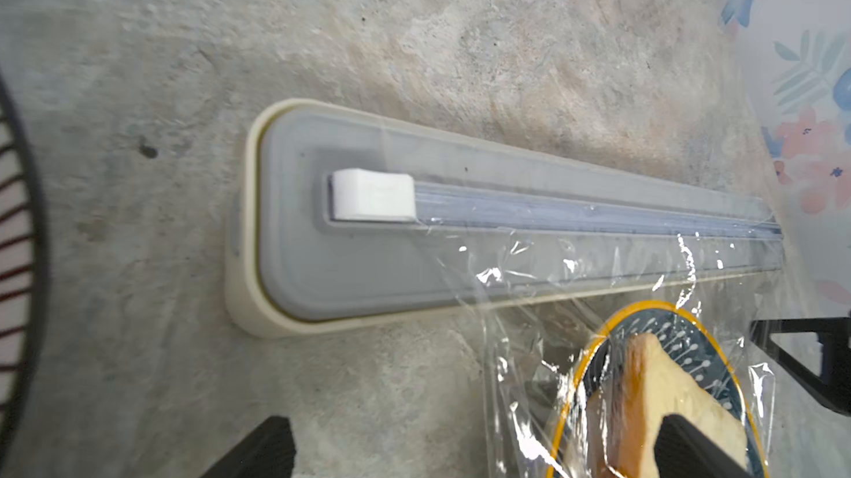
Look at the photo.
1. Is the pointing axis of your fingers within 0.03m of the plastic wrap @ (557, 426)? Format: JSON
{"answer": false}
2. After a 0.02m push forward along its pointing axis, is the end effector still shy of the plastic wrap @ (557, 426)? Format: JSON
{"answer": true}
